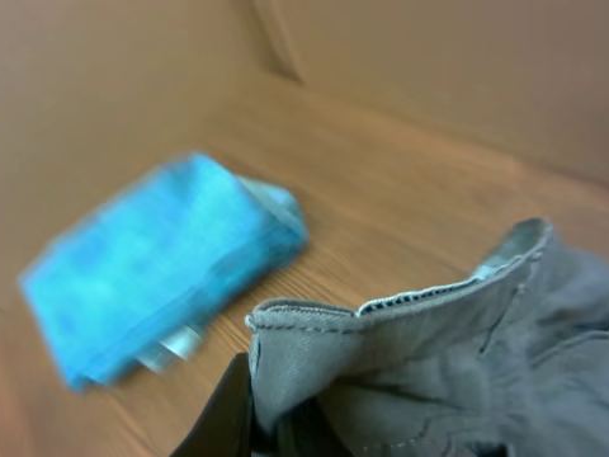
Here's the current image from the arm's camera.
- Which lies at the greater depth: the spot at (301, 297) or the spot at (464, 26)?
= spot at (301, 297)
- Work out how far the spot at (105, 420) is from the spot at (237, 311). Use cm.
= 21.3
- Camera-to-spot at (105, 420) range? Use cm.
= 49.1
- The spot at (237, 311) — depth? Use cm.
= 52.4
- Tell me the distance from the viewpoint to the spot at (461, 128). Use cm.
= 56.0
